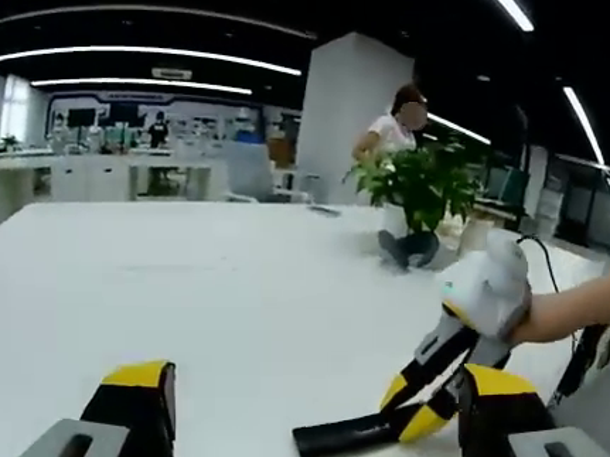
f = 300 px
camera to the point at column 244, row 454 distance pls 20.8 cm
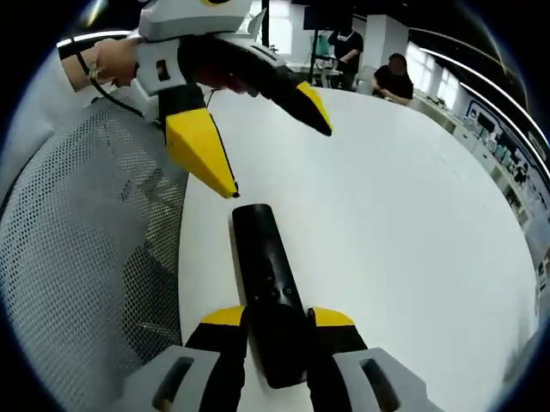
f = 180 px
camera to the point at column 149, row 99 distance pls 6.1 cm
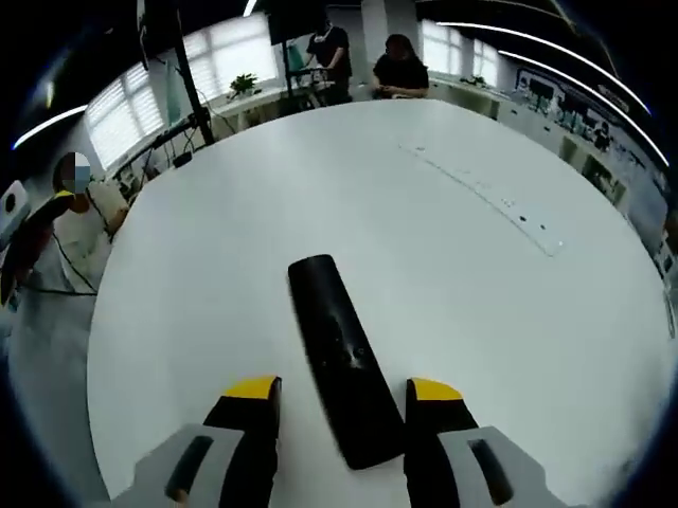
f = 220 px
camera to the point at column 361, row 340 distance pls 13.8 cm
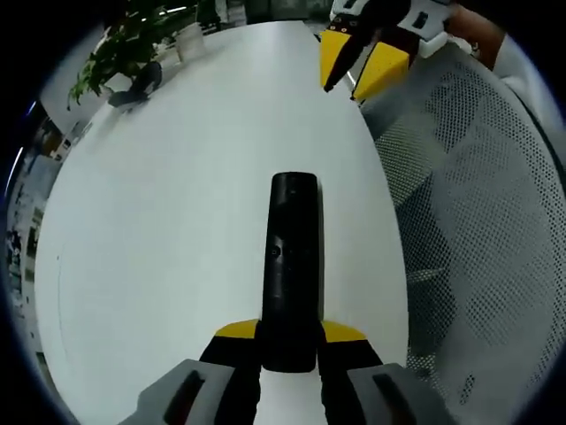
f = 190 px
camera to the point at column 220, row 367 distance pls 5.6 cm
